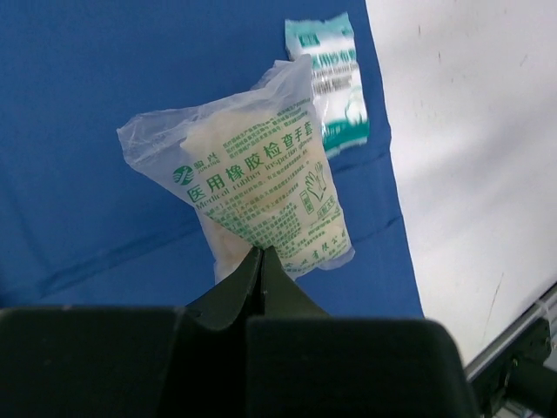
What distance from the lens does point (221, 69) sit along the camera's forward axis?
0.777 feet

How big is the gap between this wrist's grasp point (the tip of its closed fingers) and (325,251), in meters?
0.032

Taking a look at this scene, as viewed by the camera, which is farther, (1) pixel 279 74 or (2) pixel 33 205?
(2) pixel 33 205

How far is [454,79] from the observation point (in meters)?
0.352

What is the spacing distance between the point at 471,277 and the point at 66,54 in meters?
0.450

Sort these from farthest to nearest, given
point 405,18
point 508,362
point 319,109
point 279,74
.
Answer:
point 508,362 > point 405,18 > point 319,109 > point 279,74

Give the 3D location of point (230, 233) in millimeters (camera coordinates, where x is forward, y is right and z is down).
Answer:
(145, -20, 10)

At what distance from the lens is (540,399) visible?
418 millimetres

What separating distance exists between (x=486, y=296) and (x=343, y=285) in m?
0.242

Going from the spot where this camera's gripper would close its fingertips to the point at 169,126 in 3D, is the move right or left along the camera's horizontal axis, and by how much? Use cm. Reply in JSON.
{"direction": "left", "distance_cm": 3.9}

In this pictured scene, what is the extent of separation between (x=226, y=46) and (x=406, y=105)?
0.183 metres

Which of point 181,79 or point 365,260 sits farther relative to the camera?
point 365,260

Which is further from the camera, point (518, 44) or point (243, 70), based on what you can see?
point (518, 44)

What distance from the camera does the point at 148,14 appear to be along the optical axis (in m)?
0.211

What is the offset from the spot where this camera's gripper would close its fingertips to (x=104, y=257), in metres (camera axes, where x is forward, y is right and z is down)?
(0.069, -0.105, 0.012)

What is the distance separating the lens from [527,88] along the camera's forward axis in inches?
16.35

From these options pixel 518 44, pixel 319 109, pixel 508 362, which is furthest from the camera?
pixel 508 362

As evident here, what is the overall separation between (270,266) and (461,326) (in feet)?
1.301

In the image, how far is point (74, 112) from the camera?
0.200 metres

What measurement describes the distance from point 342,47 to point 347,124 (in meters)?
0.057

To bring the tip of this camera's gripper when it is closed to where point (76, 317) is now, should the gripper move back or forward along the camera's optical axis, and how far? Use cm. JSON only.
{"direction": "back", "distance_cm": 11.5}

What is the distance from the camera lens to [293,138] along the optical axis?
144 mm

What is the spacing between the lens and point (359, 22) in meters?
0.285

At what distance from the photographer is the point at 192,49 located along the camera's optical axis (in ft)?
0.742

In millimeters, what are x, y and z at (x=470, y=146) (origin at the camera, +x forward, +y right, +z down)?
(377, 215, -72)

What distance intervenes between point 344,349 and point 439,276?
39.4cm

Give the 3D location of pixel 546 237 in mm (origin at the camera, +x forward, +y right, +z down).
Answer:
(486, 389, 38)
